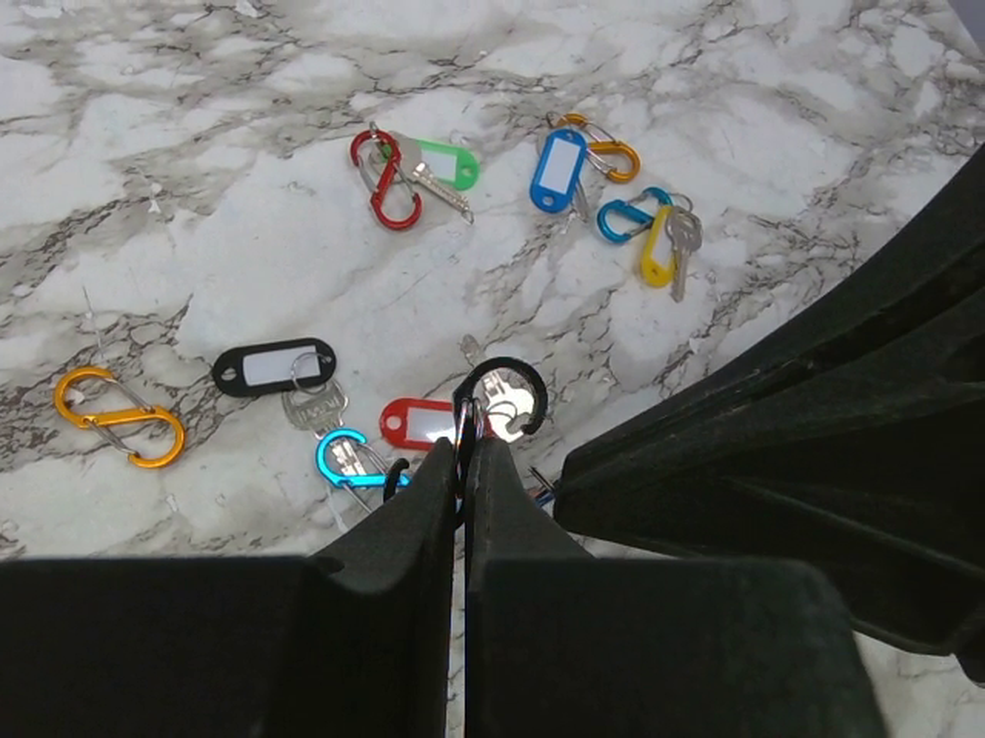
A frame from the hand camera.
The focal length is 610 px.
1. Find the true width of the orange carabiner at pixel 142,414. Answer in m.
Around 0.020 meters across.
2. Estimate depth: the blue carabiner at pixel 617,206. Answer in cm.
Roughly 31.6 centimeters.
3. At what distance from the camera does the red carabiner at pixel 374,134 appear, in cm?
Depth: 28.7 centimeters.
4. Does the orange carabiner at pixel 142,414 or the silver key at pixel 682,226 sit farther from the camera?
Probably the silver key.
